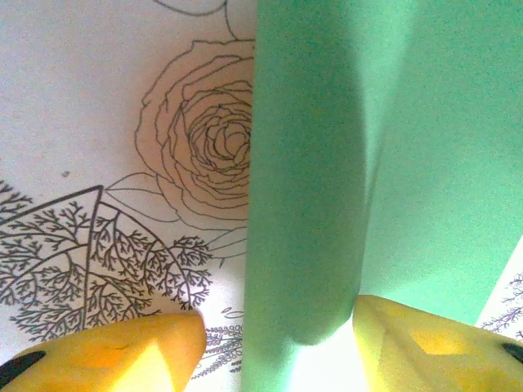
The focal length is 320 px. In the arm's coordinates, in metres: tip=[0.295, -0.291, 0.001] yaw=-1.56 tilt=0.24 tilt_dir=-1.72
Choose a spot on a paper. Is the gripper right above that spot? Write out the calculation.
Paper: at (126, 104)
Spot straight below the gripper: (270, 312)
Gap right in the picture ≈ -0.027 m
Gap up in the picture ≈ 0.062 m
Picture right, in the arm's axes = (cos(yaw), sin(yaw)) = (cos(-1.56), sin(-1.56)) = (0.011, -1.000)
Picture up, in the arm's axes = (-sin(yaw), cos(yaw)) = (1.000, 0.011)
Move = gap right × picture right + gap up × picture up = -0.027 × (0.011, -1.000) + 0.062 × (1.000, 0.011) = (0.062, 0.028) m
Goal = tip + move = (0.295, -0.291) + (0.062, 0.028) = (0.357, -0.263) m
Length of the move = √(0.062² + 0.028²) = 0.068 m
Lined up (within 0.02 m)? 0.068 ≥ 0.02, so no
